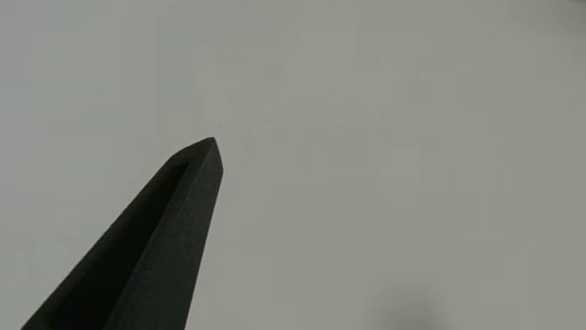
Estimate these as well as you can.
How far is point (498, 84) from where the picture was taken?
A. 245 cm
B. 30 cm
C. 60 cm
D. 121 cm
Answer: B.
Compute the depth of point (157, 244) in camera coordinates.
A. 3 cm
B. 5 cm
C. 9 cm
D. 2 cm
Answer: C.
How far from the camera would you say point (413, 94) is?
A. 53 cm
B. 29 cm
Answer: B.
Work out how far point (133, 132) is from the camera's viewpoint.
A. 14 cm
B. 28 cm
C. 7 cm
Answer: B.
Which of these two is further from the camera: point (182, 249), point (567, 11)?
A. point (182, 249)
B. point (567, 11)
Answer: B.
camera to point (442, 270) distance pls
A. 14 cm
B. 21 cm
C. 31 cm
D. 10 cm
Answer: B.
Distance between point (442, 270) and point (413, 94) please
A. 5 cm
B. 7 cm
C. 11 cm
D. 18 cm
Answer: C.
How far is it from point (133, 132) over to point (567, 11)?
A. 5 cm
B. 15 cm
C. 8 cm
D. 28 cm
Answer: D.
